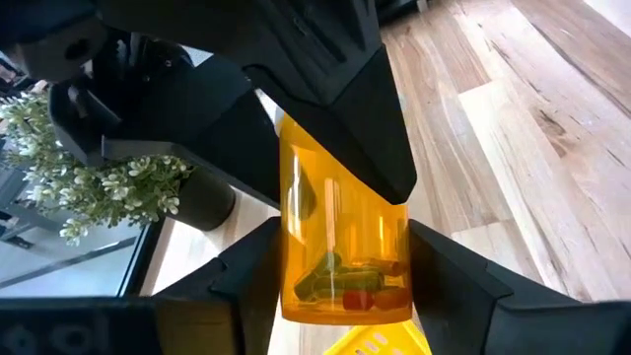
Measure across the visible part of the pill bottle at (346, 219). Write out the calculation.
Physical size ≈ 3.6 cm
Opposite edges: (282, 220), (406, 219)
Size in pixels = √((406 − 282)² + (220 − 219)²) = 124 px
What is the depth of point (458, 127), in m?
0.286
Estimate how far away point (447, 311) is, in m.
0.075
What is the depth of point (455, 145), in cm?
27.8
